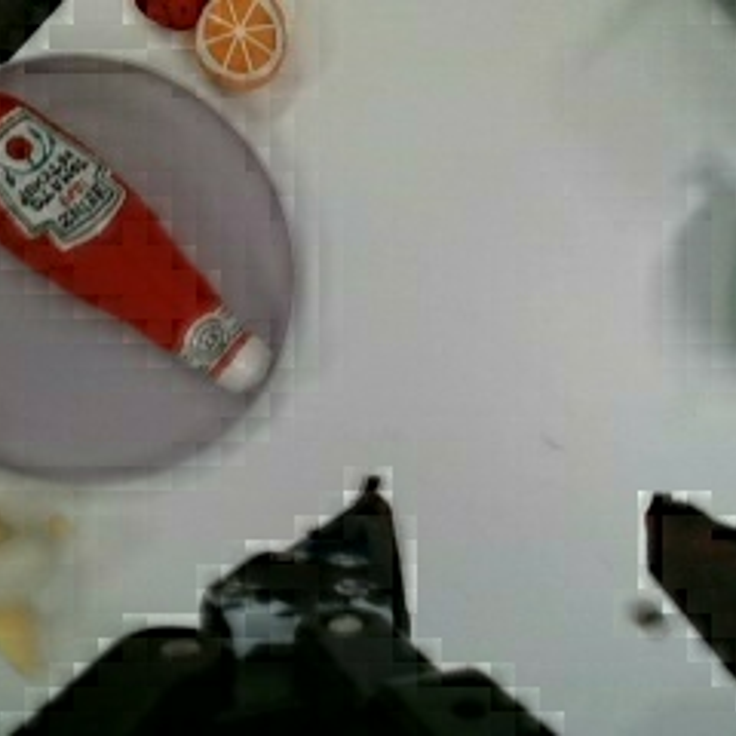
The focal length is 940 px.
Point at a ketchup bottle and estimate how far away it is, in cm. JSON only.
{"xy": [16, 173], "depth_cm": 50.7}
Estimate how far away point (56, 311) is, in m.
0.545
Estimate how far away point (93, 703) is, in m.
0.093
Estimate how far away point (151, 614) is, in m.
0.563
